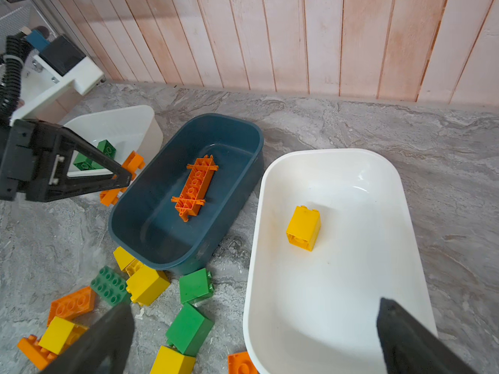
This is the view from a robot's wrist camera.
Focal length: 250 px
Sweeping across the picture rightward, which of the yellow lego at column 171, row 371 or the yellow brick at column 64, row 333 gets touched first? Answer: The yellow brick
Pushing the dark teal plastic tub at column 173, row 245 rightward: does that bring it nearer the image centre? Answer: Yes
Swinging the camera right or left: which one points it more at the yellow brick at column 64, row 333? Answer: Left
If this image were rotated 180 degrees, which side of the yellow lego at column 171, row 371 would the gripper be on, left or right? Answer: Left
